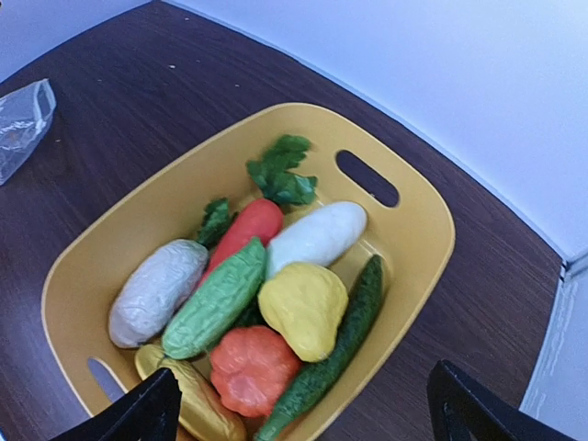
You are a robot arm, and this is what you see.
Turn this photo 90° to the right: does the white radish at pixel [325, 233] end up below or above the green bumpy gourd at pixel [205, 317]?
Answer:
below
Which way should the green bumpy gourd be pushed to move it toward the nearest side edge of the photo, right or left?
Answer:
left
